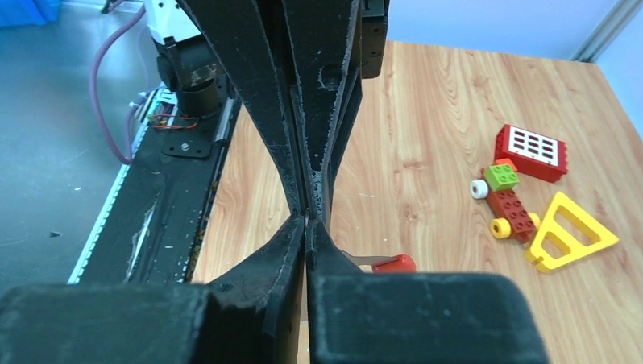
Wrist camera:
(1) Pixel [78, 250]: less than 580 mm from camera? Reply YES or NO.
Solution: YES.
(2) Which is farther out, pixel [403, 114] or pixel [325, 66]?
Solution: Pixel [403, 114].
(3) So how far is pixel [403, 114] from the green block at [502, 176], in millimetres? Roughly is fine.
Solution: 195 mm.
